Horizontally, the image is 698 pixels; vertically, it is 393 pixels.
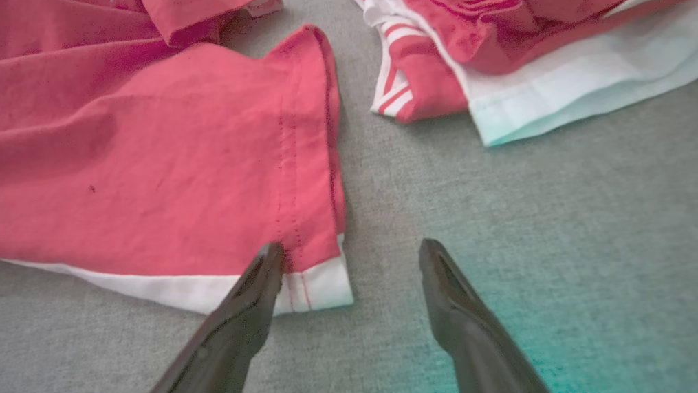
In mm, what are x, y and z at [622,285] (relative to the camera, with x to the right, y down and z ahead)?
(77, 25, 92)

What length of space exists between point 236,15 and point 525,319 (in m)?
0.250

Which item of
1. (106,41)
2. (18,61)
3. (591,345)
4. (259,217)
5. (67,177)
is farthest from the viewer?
(106,41)

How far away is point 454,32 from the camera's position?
0.145m

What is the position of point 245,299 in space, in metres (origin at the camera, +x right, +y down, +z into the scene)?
(-0.026, 0.026, 0.082)

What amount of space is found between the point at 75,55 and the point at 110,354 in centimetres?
14.8

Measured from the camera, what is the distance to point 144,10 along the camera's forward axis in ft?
0.643

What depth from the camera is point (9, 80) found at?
6.28 inches

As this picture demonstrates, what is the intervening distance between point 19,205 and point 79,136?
0.125 ft

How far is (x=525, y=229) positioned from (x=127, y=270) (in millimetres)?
138

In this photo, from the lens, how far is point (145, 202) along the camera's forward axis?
0.129 m

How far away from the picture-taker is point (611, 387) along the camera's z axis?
0.080 meters

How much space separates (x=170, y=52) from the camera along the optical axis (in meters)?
0.191

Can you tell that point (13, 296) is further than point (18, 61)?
No

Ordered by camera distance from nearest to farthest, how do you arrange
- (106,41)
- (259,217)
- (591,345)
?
(591,345) < (259,217) < (106,41)

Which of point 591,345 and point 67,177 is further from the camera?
point 67,177

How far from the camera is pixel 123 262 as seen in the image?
0.121m

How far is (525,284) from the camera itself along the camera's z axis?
9.8 cm

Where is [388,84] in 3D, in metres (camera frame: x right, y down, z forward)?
(0.017, -0.049, 0.153)

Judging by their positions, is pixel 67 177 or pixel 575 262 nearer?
pixel 575 262

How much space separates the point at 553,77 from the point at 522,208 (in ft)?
0.171

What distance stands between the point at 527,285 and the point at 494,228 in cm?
2.0

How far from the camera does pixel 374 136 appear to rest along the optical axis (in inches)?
5.57
